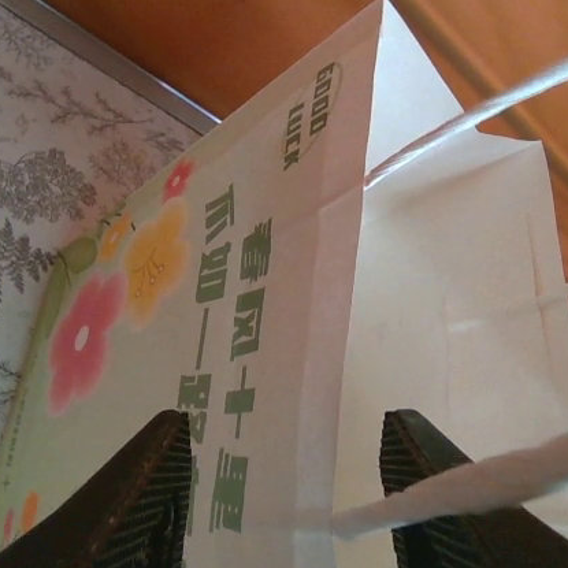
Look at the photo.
<question>fingertips to the paper bag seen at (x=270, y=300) under 13 centimetres? True or false?</question>
<answer>true</answer>
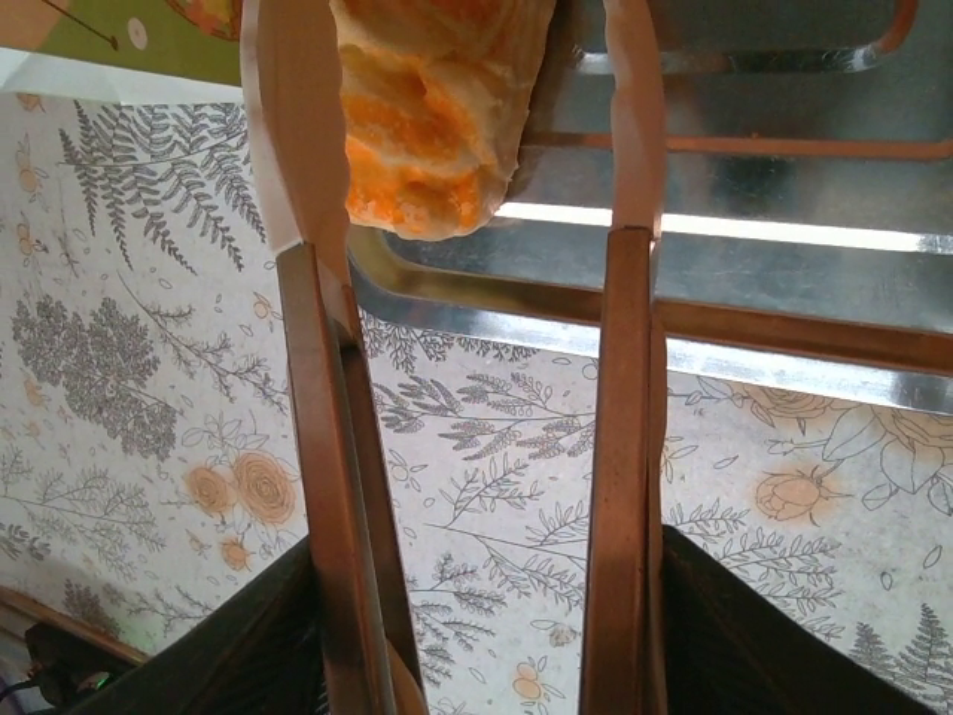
<question>fingertips to the tray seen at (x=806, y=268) under 7 centimetres? True or false?</question>
<answer>false</answer>
